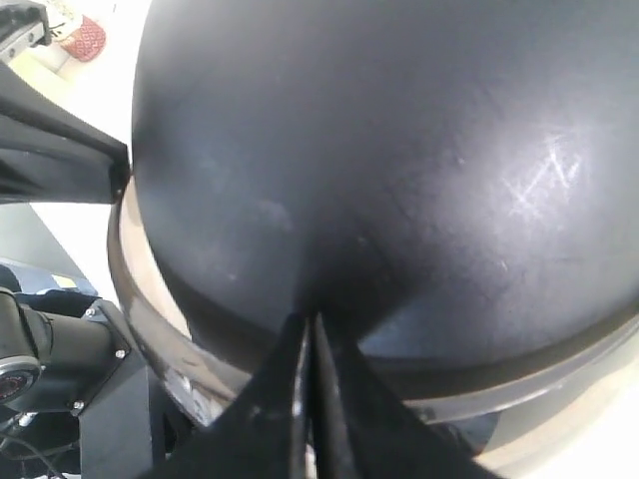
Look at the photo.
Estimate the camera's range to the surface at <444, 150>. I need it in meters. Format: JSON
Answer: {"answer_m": 0.109}
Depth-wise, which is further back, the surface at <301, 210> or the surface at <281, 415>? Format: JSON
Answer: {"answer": "surface at <301, 210>"}
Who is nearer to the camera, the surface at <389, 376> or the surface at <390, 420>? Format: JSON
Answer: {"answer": "surface at <390, 420>"}
